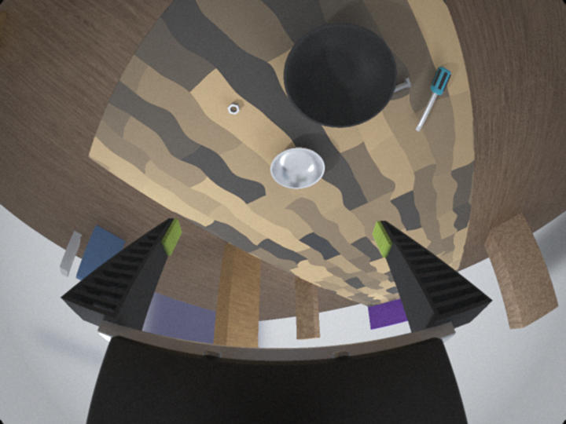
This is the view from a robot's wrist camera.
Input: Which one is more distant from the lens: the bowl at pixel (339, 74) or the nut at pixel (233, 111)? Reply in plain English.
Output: For the bowl at pixel (339, 74) versus the nut at pixel (233, 111), the deeper object is the nut.
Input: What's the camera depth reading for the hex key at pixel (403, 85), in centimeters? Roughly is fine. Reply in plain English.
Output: In camera coordinates, the hex key at pixel (403, 85) has a depth of 25cm.
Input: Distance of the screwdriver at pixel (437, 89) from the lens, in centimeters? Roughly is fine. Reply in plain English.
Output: From where the picture was taken, the screwdriver at pixel (437, 89) is about 24cm away.
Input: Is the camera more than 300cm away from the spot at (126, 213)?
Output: No.
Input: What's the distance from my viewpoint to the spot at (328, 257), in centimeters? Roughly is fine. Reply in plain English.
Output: The image puts the spot at (328, 257) at a depth of 71cm.
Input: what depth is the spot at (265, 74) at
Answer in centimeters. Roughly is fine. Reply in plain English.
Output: Along the camera's viewing axis, the spot at (265, 74) is 26cm out.
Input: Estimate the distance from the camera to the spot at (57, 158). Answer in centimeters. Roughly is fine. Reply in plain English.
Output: The range from the camera to the spot at (57, 158) is 103cm.
